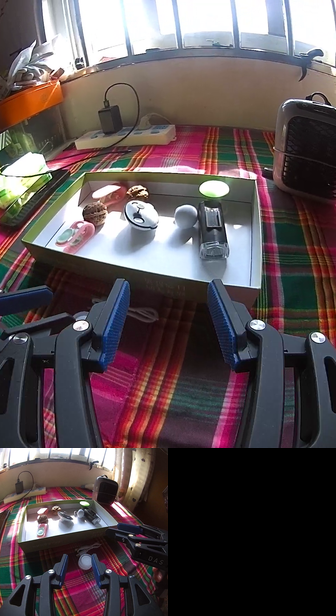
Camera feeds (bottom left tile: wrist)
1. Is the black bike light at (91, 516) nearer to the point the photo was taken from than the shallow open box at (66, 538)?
no
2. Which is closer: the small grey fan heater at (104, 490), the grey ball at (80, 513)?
the grey ball
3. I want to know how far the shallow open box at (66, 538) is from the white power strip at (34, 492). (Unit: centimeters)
about 34.2cm
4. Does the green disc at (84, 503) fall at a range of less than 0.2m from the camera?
no
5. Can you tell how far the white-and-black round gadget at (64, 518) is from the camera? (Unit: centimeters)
about 19.7cm
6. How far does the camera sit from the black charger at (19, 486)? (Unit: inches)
about 10.0in
